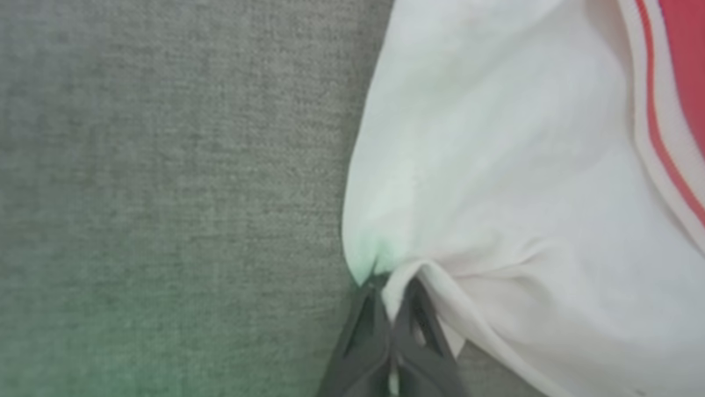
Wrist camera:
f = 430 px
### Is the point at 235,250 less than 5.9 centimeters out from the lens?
No

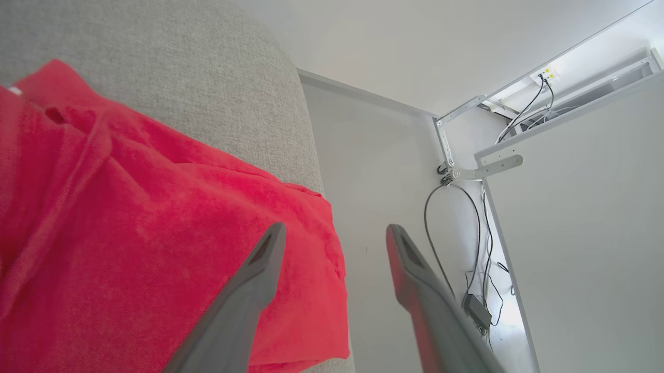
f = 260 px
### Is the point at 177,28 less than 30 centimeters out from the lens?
Yes

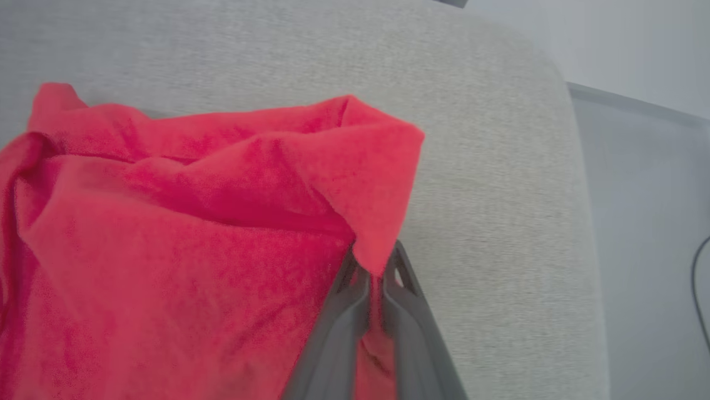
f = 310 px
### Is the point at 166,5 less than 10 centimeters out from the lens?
No

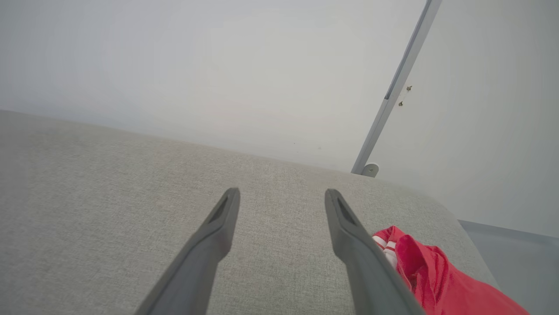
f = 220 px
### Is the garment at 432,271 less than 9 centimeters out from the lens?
No

